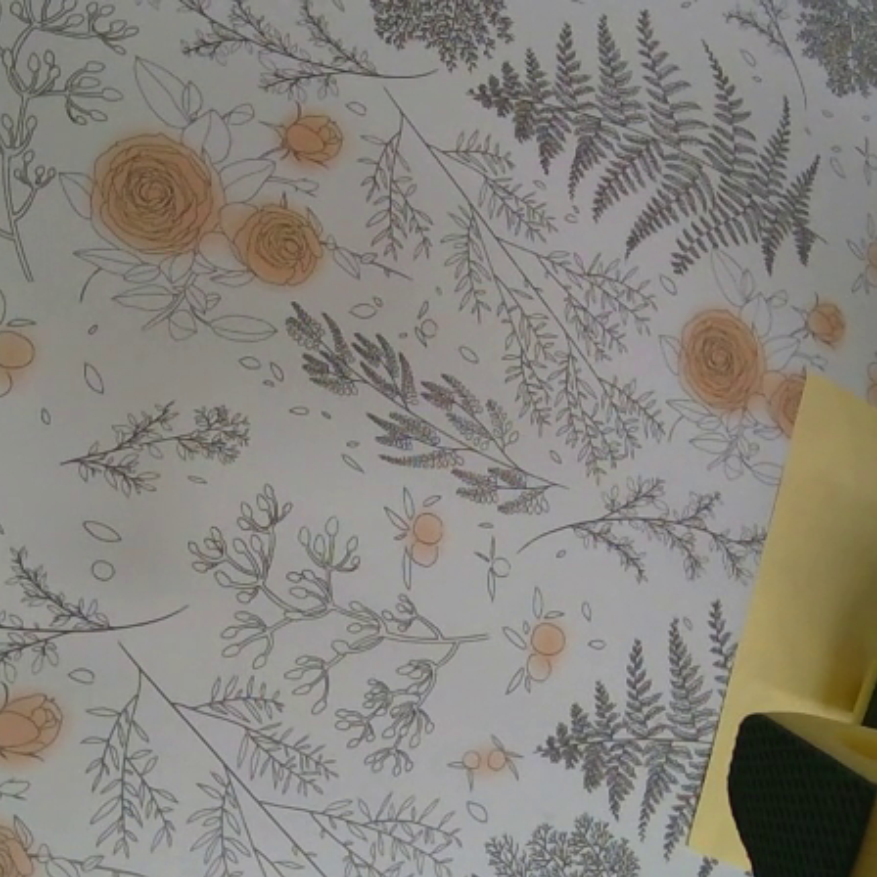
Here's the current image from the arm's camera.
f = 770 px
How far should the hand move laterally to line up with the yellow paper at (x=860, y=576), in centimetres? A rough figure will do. 20 right
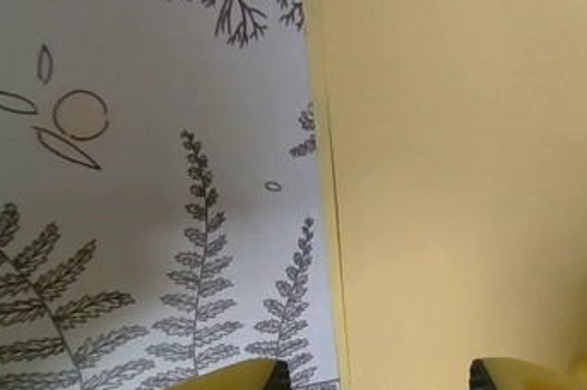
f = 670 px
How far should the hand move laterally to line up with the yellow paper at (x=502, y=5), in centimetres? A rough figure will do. 2 right
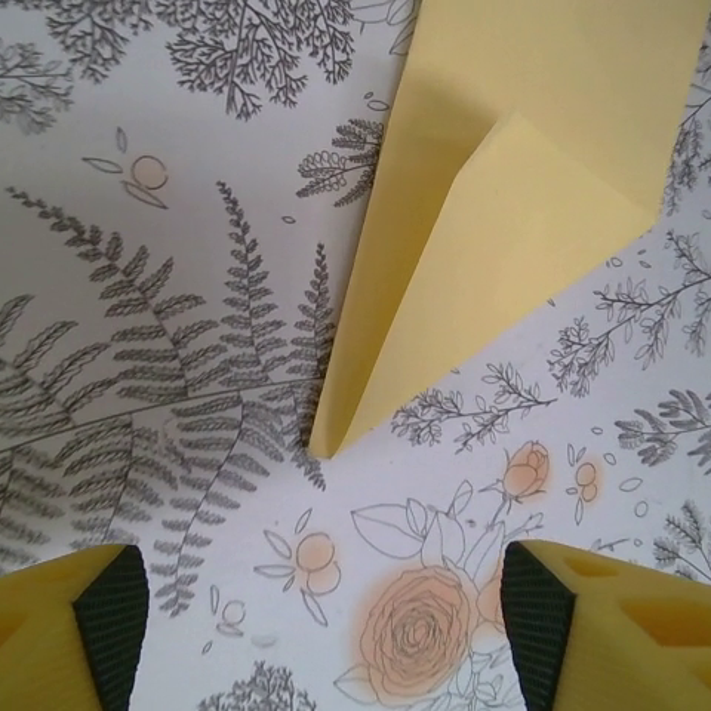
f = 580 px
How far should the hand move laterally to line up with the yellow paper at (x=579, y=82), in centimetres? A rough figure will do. 8 right
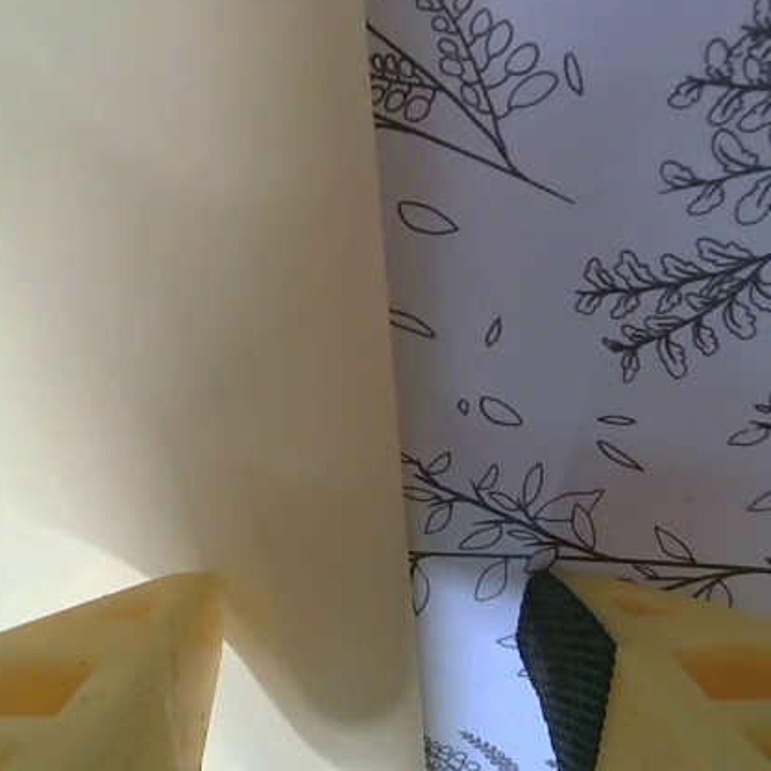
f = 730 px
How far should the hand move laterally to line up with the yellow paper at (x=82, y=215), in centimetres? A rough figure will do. 4 left
